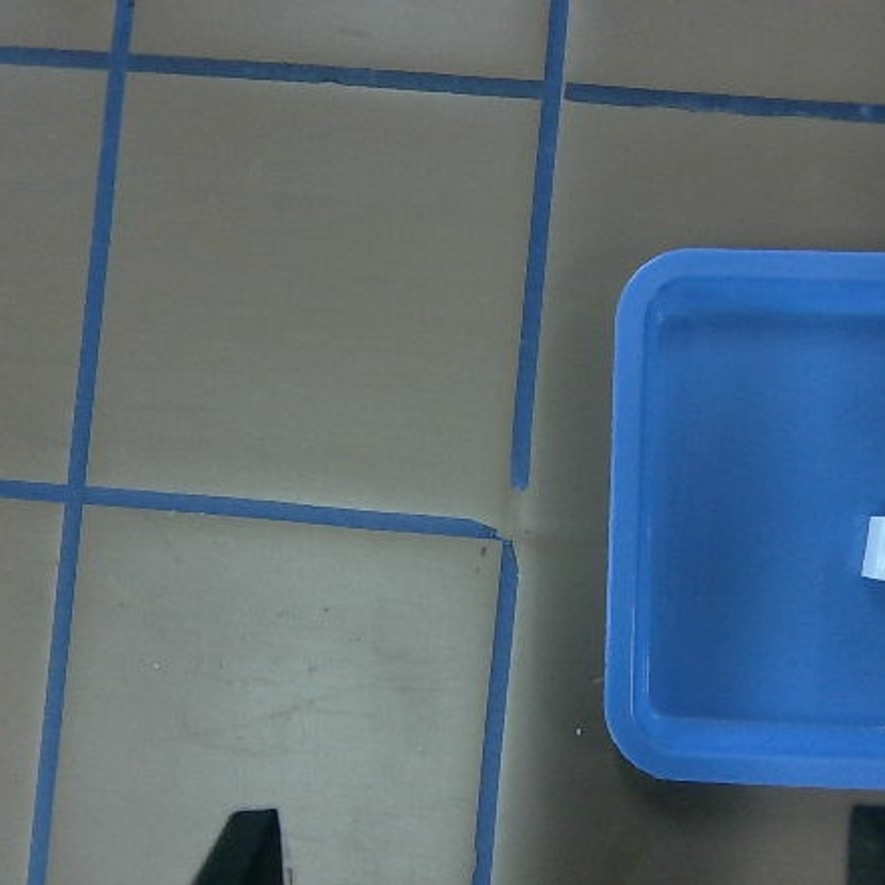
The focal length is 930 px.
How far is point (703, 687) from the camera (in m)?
0.491
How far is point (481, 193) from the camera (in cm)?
50.5
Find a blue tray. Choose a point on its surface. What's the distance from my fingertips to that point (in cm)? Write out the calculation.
Where the fingertips would meet: pixel (569, 817), depth ≈ 16.0 cm
Blue tray: pixel (801, 395), depth ≈ 49.4 cm
Forward = object depth - fingertip depth = 49.4 - 16.0 = 33.4 cm
Right of the fingertips ≈ 14.9 cm
Down from the fingertips ≈ -10.5 cm
Straight-line distance = sqrt(forward^2 + right^2 + down^2) = sqrt(33.4^2 + 14.9^2 + (-10.5)^2) = 38.1 cm
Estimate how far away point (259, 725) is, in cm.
50.1
